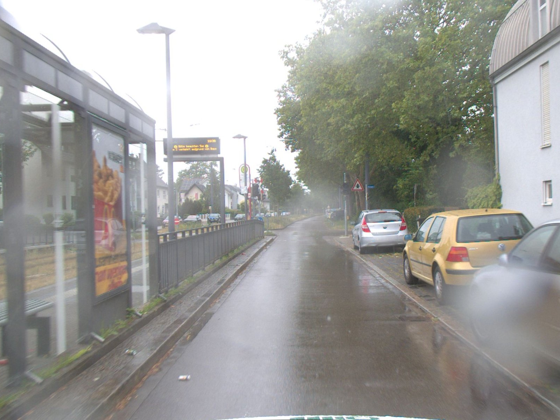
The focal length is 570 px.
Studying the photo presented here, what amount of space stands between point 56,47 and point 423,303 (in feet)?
21.0

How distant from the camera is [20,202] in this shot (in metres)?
4.28

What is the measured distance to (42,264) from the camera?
19.3 m

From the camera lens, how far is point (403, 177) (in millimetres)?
55455

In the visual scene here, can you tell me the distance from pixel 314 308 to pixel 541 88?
11.0 metres

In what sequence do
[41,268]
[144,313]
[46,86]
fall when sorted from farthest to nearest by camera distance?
[41,268] > [144,313] > [46,86]

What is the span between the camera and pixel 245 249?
20.5 meters

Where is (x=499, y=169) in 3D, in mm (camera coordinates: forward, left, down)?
(19458, -7688, -1352)

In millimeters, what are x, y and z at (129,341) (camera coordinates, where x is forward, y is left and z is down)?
(6362, 1666, 1389)

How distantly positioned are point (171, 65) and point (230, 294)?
420cm

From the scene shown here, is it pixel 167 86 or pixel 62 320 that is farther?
pixel 167 86

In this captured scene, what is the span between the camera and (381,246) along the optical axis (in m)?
19.2

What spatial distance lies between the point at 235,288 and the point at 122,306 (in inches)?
195

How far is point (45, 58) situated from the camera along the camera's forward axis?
462 cm

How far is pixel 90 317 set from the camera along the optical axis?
5598 millimetres

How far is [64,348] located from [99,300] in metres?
0.84

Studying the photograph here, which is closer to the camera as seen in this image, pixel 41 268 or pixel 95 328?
pixel 95 328

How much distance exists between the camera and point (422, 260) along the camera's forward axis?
10.3 metres

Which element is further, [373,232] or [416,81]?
[416,81]

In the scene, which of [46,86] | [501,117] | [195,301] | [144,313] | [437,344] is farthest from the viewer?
[501,117]

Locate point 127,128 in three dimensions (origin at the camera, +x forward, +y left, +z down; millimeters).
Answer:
(6984, 1861, -942)

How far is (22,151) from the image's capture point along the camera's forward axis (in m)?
4.32

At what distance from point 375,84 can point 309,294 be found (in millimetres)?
18742
